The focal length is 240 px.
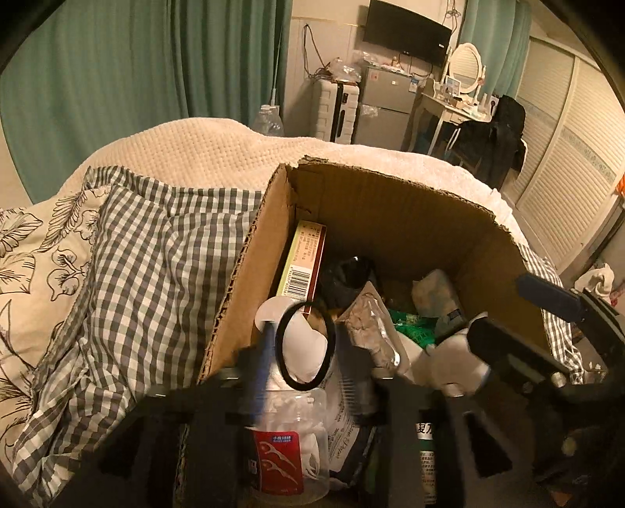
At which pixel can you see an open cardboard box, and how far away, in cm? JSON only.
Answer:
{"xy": [250, 274], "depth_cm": 14.1}

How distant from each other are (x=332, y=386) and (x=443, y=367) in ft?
0.308

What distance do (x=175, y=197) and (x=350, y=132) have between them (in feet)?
5.101

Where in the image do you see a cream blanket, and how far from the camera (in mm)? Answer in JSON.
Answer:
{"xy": [218, 148], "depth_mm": 388}

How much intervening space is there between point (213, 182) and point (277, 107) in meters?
1.766

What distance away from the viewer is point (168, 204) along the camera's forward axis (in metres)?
0.333

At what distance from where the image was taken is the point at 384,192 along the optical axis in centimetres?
20.4

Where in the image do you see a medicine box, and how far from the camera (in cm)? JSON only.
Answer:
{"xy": [302, 253], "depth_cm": 22.2}

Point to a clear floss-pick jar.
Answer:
(284, 440)

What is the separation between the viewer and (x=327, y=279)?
0.854 ft

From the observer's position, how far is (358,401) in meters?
0.067

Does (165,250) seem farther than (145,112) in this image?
No

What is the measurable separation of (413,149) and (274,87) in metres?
1.329

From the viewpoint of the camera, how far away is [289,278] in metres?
0.204

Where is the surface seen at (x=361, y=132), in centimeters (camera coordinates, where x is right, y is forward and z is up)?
(42.9, 152.2, 99.0)

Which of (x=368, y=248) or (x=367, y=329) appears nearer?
(x=367, y=329)

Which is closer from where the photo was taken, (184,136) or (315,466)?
(315,466)

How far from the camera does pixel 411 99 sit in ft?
4.250

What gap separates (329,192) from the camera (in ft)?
0.714

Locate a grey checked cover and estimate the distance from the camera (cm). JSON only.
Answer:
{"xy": [148, 250], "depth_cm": 26.7}

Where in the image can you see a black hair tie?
[331, 340]

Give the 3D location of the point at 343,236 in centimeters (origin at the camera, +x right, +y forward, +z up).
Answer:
(4.4, 25.5, 3.4)

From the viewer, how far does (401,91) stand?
124.7 cm
